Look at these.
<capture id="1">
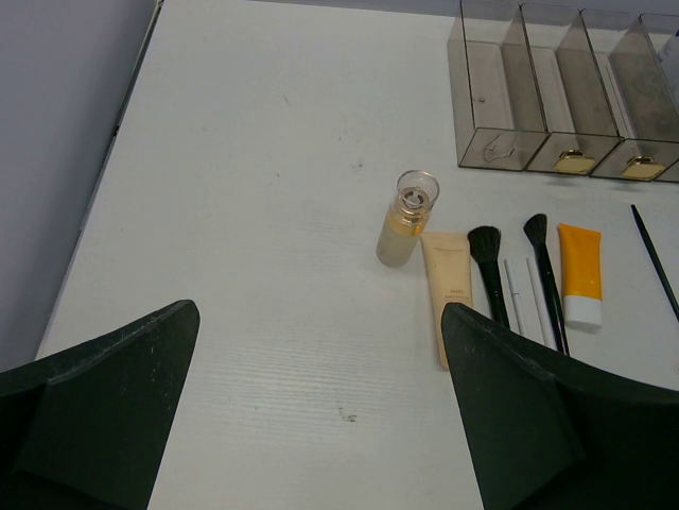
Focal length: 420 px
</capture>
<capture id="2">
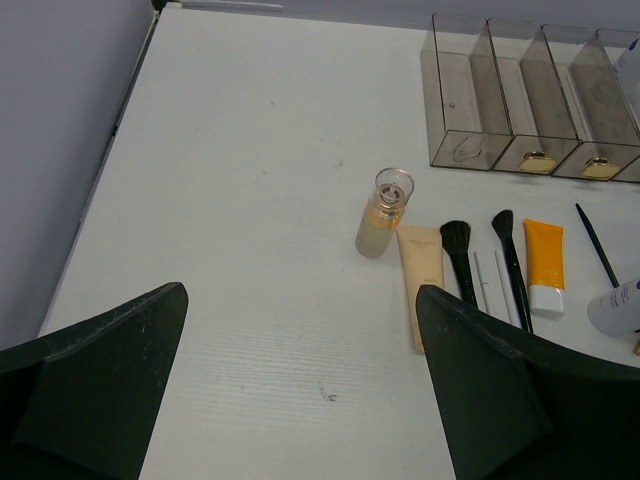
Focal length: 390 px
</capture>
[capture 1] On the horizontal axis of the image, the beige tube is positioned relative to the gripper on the right.
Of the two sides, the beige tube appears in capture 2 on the right.
